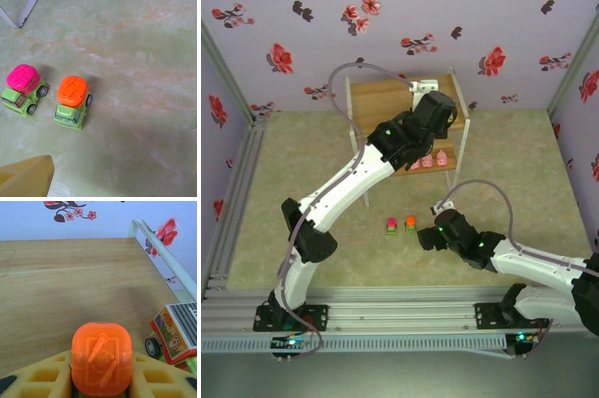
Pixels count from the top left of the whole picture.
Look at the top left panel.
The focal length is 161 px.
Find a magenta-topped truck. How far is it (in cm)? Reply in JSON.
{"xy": [22, 87], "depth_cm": 16.1}
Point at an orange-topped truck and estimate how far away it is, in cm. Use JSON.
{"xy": [72, 101], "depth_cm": 14.9}
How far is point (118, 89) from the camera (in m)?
0.186
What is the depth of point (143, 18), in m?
0.220
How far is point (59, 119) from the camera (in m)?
0.157
